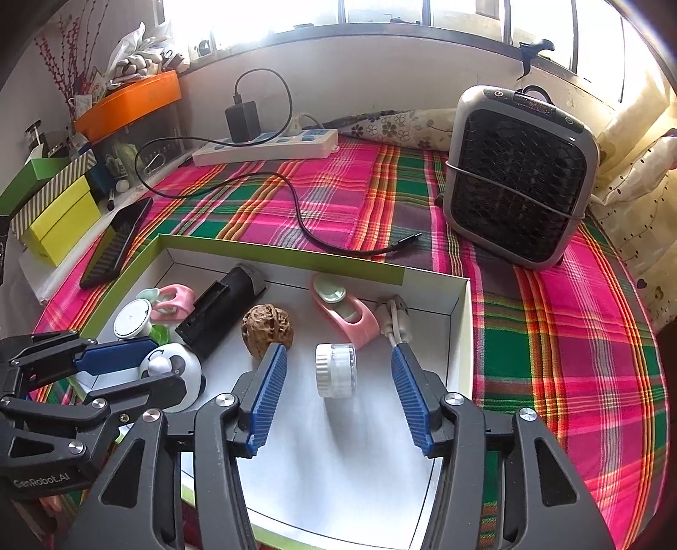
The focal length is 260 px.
Query: Camera distance of the surface at (x=495, y=309)?
Result: 15.8 centimeters
Query: From the surface at (x=257, y=294), how far is the surface at (x=495, y=309)?
Result: 16.5 centimeters
Query: What's the camera depth reading for the surface at (x=257, y=294)?
Result: 17.0 centimeters
Query: How far away does the surface at (x=257, y=404) sit from the point where this was shot?
Result: 7.7 centimeters
